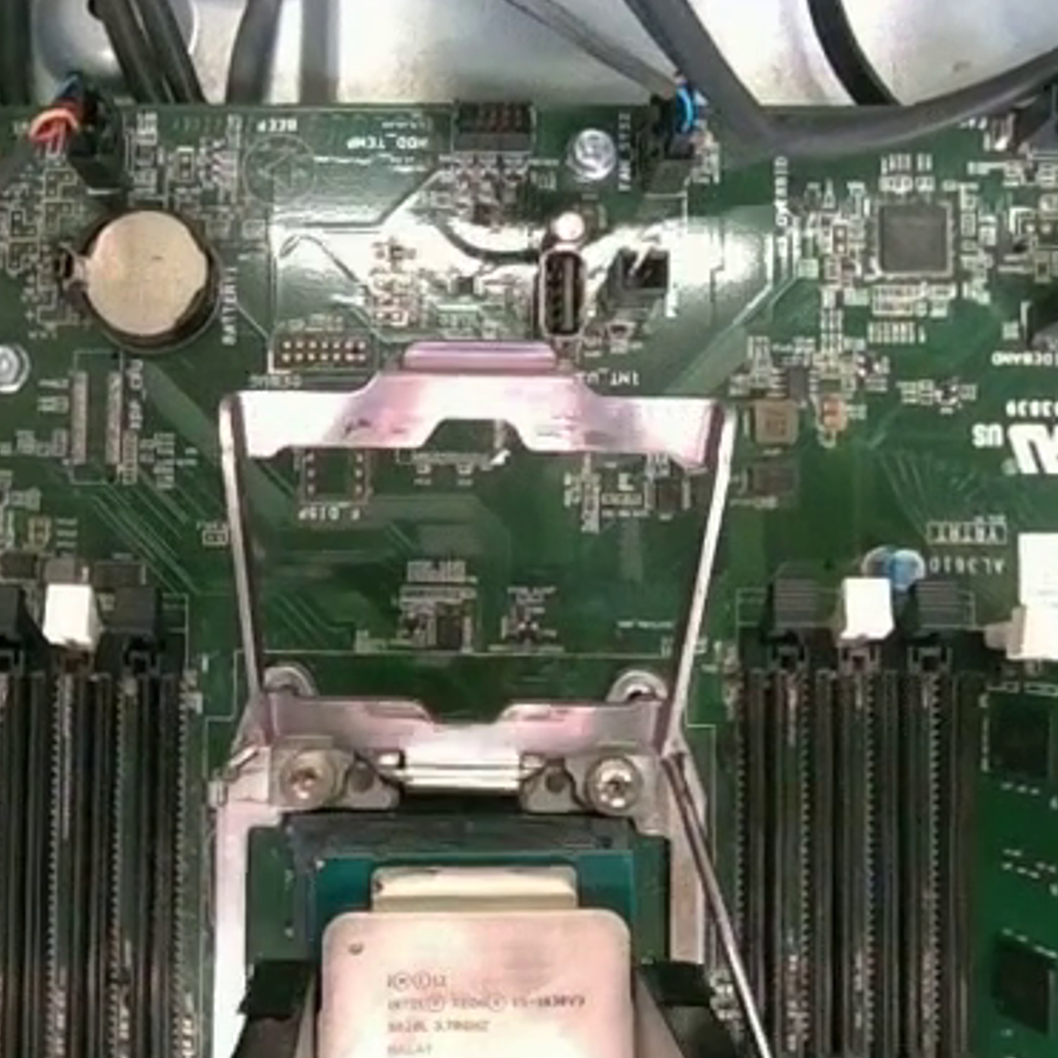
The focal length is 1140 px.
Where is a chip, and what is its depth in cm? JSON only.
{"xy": [911, 226], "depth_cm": 18.0}
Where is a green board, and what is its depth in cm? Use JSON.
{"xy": [874, 309], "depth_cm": 18.0}
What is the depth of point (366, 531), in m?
0.18
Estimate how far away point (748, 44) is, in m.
0.20
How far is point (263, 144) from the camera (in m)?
0.18
